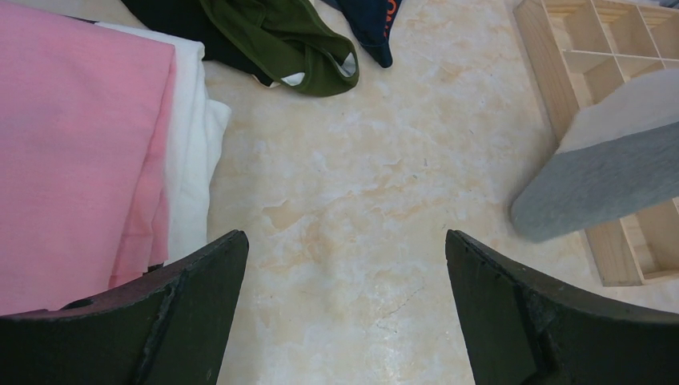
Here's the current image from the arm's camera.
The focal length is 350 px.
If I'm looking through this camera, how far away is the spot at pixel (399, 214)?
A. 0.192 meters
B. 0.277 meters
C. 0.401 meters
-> C
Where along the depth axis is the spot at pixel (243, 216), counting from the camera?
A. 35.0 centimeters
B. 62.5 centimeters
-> A
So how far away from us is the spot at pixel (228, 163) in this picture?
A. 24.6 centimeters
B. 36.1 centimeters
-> B
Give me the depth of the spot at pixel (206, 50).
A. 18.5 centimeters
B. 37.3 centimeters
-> B
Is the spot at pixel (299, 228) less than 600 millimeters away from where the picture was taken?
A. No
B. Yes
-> B
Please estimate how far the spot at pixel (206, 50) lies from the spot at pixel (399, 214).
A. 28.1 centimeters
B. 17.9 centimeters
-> A
